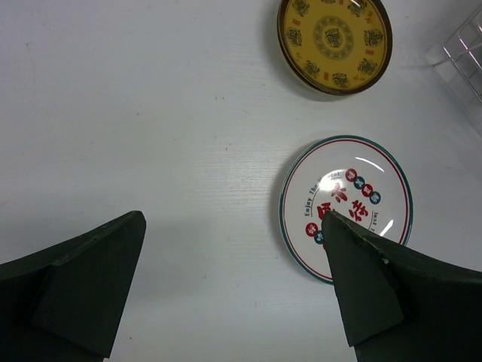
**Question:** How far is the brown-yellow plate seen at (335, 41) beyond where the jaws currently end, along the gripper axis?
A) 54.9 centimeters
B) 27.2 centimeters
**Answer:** B

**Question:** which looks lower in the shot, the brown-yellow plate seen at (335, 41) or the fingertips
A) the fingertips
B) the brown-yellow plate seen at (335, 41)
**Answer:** A

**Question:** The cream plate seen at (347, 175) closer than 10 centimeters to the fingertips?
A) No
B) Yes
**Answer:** A

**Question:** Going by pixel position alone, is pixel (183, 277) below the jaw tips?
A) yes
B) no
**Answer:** A

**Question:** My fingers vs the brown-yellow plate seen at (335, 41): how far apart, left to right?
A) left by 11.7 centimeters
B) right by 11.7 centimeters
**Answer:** B

